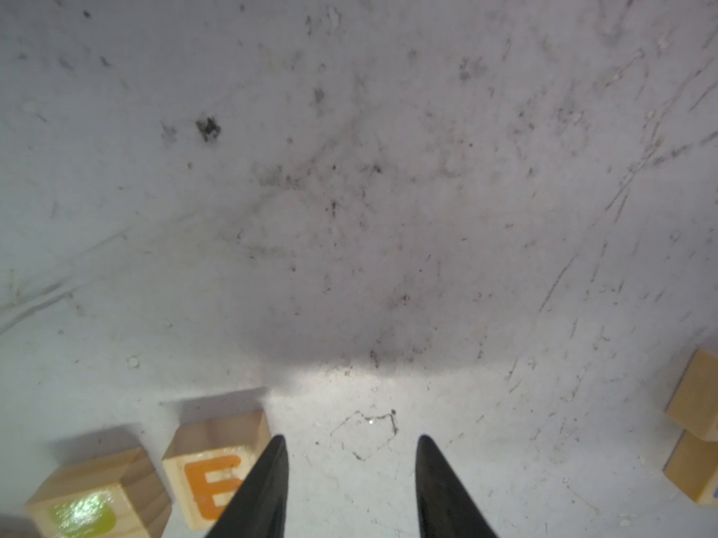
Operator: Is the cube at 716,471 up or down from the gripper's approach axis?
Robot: Go down.
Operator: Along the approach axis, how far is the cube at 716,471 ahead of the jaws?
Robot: Around 1.8 centimeters to go.
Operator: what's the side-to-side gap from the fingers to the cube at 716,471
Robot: Probably 14.7 centimeters to the right.
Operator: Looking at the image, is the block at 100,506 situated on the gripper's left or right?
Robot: Left, that's it.
